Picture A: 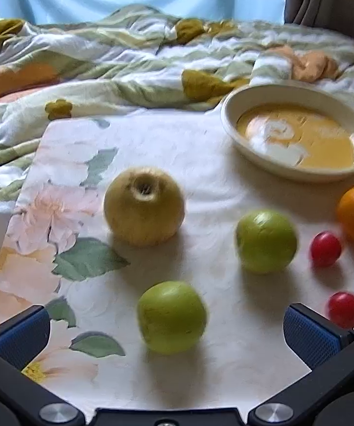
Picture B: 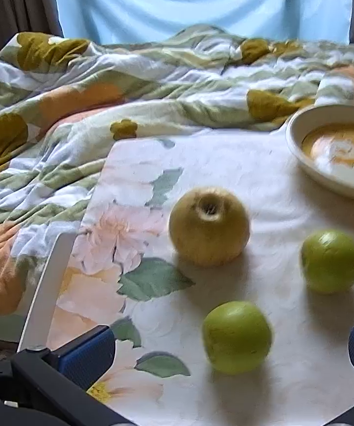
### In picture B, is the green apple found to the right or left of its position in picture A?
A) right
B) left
A)

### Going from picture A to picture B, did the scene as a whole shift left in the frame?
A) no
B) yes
A)

